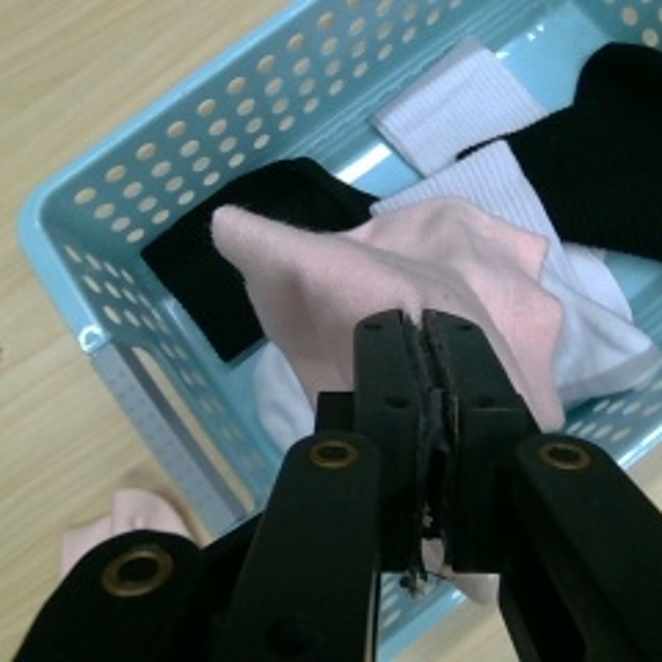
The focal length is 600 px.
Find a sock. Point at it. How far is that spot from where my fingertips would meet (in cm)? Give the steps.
Where the fingertips would meet: at (412, 371), depth: about 11.4 cm
Sock: at (464, 103), depth: about 30.2 cm
Forward = object depth - fingertip depth = 30.2 - 11.4 = 18.8 cm
Right of the fingertips: about 4.3 cm
Down from the fingertips: about -12.3 cm
Straight-line distance = sqrt(forward^2 + right^2 + down^2) = sqrt(18.8^2 + 4.3^2 + (-12.3)^2) = 22.9 cm
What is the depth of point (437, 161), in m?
0.30
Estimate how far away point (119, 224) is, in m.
0.27
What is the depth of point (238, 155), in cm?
28.9
